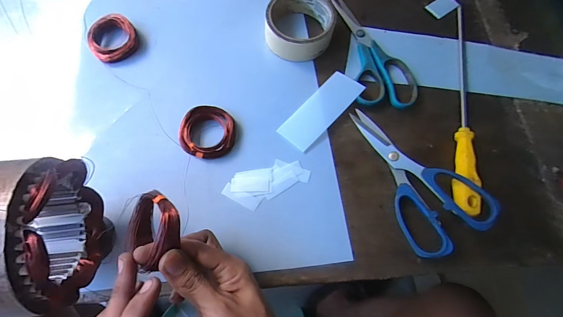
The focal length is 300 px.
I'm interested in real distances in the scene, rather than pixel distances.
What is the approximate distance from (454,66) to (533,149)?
13.7cm

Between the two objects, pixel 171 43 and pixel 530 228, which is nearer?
pixel 530 228

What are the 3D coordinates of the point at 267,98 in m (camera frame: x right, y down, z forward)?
(-0.019, -0.078, 0.390)

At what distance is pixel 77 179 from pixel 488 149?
0.46 meters

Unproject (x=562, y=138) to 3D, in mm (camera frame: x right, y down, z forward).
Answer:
(340, -24, 394)

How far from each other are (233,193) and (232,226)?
0.04m

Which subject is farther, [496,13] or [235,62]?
[496,13]

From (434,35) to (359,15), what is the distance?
0.11 m

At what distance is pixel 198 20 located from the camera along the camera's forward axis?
16.56 inches

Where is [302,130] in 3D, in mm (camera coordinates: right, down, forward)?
(24, -34, 370)

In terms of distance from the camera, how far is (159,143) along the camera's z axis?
353 mm

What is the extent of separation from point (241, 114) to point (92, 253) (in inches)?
8.72

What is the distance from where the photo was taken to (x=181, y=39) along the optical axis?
16.07 inches

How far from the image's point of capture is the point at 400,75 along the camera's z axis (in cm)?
40.7

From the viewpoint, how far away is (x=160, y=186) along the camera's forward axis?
0.33 m

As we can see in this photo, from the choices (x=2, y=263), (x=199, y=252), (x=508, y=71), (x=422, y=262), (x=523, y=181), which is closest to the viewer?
(x=2, y=263)

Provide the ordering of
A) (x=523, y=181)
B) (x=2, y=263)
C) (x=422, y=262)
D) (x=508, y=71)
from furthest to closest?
(x=508, y=71) → (x=523, y=181) → (x=422, y=262) → (x=2, y=263)

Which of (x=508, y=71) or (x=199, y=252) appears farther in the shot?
(x=508, y=71)

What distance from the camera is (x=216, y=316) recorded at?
8.88 inches

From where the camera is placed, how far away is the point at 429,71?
413mm

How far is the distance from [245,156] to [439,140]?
0.23 m

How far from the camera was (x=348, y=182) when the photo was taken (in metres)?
0.36

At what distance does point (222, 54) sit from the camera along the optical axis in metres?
0.41
